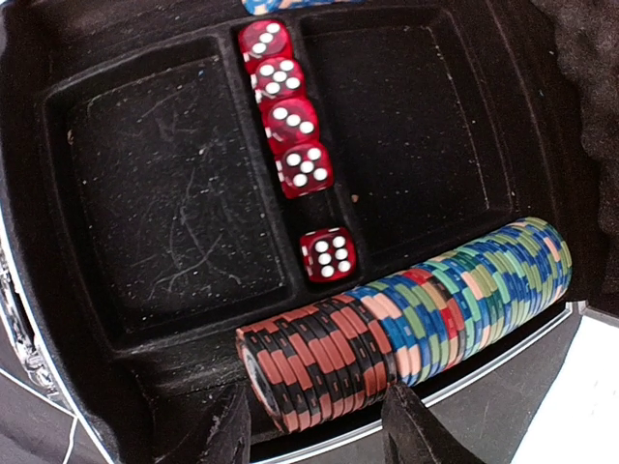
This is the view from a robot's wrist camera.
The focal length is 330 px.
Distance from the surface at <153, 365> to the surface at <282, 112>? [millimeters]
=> About 105 mm.
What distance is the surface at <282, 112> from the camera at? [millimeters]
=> About 100 mm.
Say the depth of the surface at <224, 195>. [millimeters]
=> About 113 mm.
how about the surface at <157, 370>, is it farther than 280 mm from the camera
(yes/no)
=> No.
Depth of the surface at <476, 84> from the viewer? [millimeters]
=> About 117 mm.
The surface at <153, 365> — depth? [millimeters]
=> About 110 mm.
